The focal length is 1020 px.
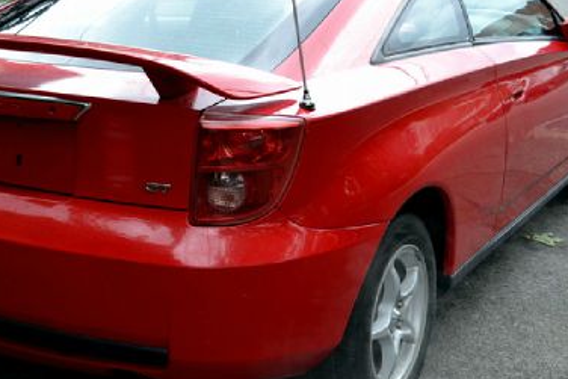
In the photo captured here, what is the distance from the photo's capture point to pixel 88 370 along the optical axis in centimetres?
296

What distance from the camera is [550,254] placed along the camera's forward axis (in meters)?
5.21

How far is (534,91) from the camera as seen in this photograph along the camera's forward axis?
14.8 feet

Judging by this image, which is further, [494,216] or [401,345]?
[494,216]

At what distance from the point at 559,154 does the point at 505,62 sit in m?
1.04

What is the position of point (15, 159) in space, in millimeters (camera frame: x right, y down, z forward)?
(-802, -90, 3009)

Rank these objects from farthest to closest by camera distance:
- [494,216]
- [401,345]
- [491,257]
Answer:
[491,257] > [494,216] > [401,345]

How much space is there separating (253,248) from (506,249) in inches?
108

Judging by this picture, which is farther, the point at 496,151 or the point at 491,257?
the point at 491,257

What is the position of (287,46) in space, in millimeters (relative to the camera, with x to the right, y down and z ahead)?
(12, -458, 3258)

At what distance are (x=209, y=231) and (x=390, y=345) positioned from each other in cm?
97

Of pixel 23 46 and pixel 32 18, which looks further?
pixel 32 18

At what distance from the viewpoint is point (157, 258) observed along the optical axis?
9.07 ft

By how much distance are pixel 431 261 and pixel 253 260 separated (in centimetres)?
108

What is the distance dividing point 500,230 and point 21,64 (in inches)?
87.2

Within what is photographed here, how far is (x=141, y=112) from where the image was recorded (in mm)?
2843

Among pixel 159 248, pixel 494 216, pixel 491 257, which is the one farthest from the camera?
pixel 491 257

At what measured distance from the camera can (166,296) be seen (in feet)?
9.09

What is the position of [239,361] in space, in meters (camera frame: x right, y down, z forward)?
(-0.12, 0.48, 2.86)

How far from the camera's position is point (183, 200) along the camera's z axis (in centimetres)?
282

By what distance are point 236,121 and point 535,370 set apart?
5.81 feet

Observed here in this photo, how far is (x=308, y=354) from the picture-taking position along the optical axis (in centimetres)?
297

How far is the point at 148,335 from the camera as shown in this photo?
2.82 meters
